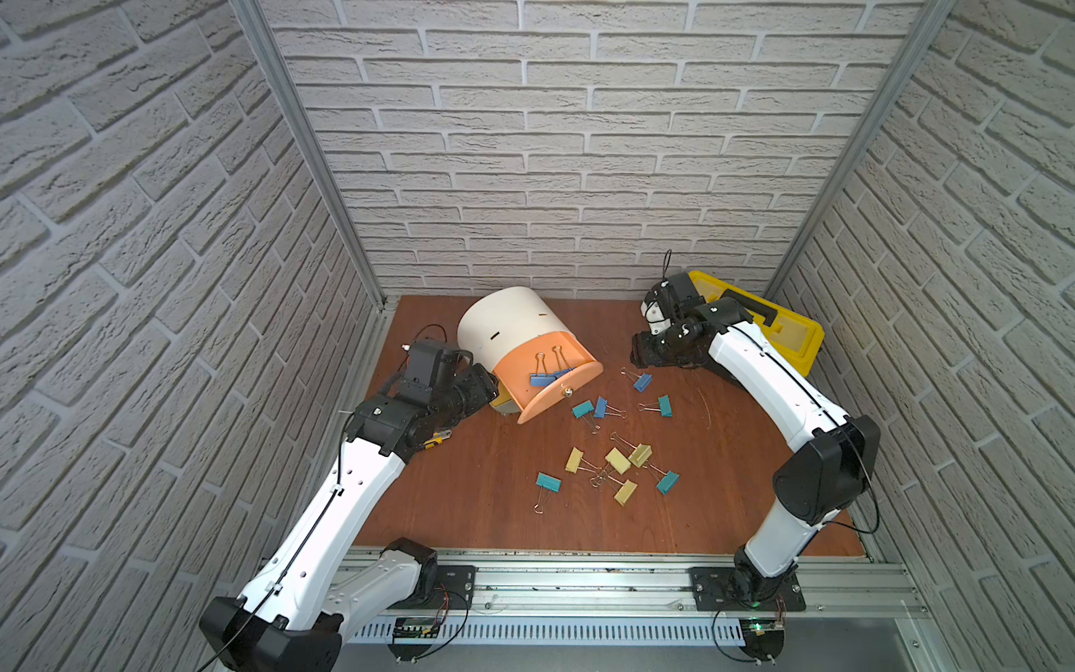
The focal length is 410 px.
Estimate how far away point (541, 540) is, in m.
0.815
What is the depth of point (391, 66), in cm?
78.8
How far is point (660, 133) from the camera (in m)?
0.887
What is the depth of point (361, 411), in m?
0.489
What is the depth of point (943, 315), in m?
0.698
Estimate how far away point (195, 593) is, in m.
0.632
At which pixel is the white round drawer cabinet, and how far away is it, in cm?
(503, 318), 90.3 cm
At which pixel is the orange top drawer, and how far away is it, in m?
(515, 373), 0.843 m
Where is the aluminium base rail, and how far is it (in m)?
(580, 584), 0.773 m
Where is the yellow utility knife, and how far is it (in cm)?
(438, 437), 93.5 cm
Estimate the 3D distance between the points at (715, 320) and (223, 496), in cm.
84.8
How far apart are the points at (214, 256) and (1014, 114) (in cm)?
122.8
